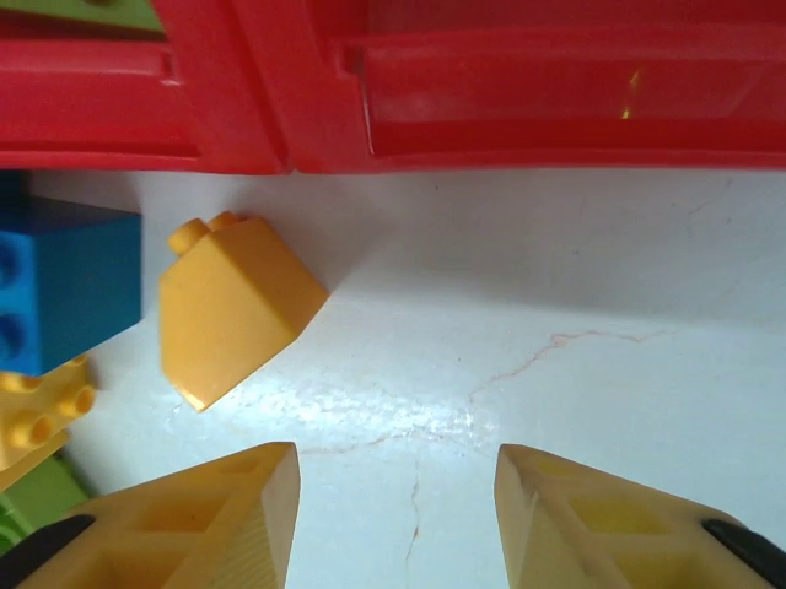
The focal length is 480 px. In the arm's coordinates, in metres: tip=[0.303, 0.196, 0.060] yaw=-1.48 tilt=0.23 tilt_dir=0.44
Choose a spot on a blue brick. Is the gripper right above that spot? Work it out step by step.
Blue brick: pixel (69, 257)
Spot straight below the gripper: (409, 374)
Error right in the picture ≈ -0.075 m
Error up in the picture ≈ 0.038 m
Picture right, in the arm's axes = (cos(yaw), sin(yaw)) = (cos(-1.48), sin(-1.48)) = (0.091, -0.996)
Picture up, in the arm's axes = (-sin(yaw), cos(yaw)) = (0.996, 0.091)
Move = error right × picture right + error up × picture up = -0.075 × (0.091, -0.996) + 0.038 × (0.996, 0.091) = (0.031, 0.078) m
Goal = tip + move = (0.303, 0.196) + (0.031, 0.078) = (0.334, 0.274) m
Length of the move = √(0.031² + 0.078²) = 0.084 m
Lined up (within 0.02 m)? 0.084 ≥ 0.02, so no
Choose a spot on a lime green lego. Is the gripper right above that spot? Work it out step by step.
Lime green lego: pixel (145, 21)
Spot straight below the gripper: (409, 374)
Error right in the picture ≈ -0.052 m
Error up in the picture ≈ 0.085 m
Picture right, in the arm's axes = (cos(yaw), sin(yaw)) = (cos(-1.48), sin(-1.48)) = (0.091, -0.996)
Picture up, in the arm's axes = (-sin(yaw), cos(yaw)) = (0.996, 0.091)
Move = error right × picture right + error up × picture up = -0.052 × (0.091, -0.996) + 0.085 × (0.996, 0.091) = (0.080, 0.060) m
Goal = tip + move = (0.303, 0.196) + (0.080, 0.060) = (0.383, 0.256) m
Length of the move = √(0.080² + 0.060²) = 0.100 m
Lined up (within 0.02 m)? 0.100 ≥ 0.02, so no
